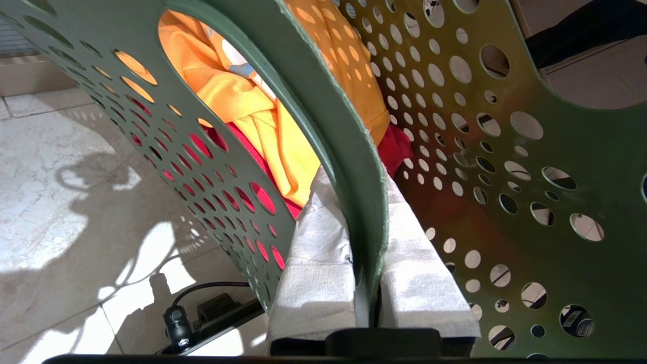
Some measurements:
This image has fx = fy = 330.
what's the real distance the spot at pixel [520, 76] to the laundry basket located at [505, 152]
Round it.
4 cm
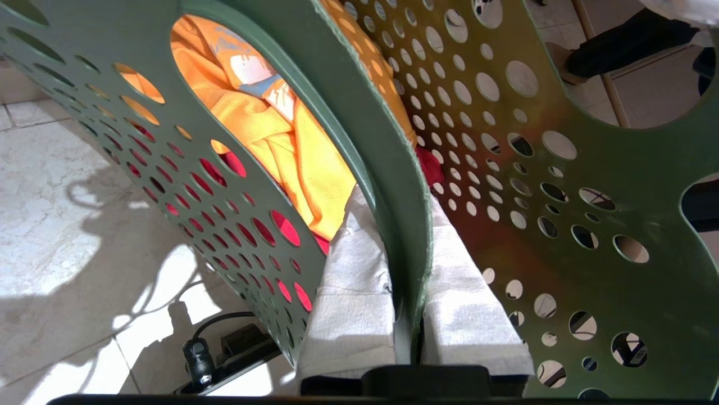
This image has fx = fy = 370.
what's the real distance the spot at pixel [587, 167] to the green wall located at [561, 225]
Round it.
4 cm
